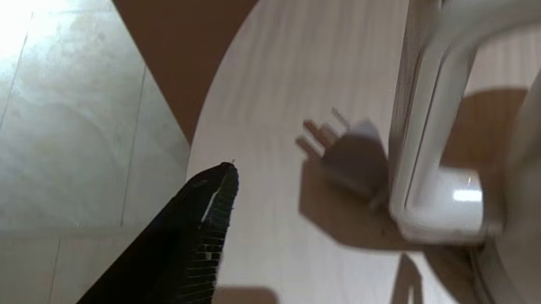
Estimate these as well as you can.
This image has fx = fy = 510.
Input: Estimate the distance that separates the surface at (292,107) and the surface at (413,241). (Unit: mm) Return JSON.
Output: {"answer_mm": 103}
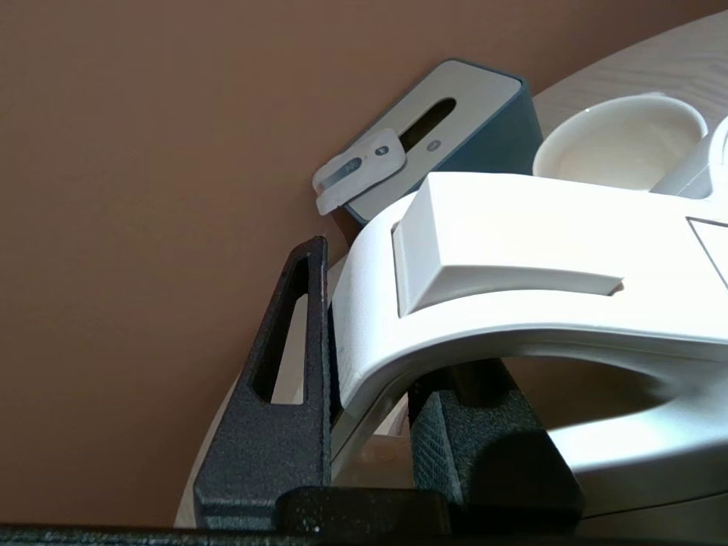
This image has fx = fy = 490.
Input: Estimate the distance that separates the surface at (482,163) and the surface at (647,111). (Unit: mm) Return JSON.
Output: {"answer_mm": 125}
